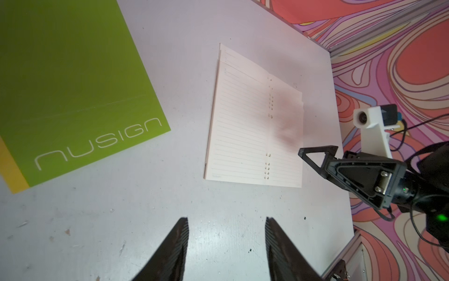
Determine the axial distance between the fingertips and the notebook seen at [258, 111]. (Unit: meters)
0.280m
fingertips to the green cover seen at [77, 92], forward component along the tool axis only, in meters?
0.106m
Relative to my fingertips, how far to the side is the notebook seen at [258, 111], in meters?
0.074m right
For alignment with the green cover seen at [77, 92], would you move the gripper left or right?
left
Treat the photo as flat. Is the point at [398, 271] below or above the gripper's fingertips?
below
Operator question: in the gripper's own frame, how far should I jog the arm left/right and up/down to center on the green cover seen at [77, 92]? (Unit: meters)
0.156m left; 0.054m up
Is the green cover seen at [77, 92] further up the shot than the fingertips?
yes
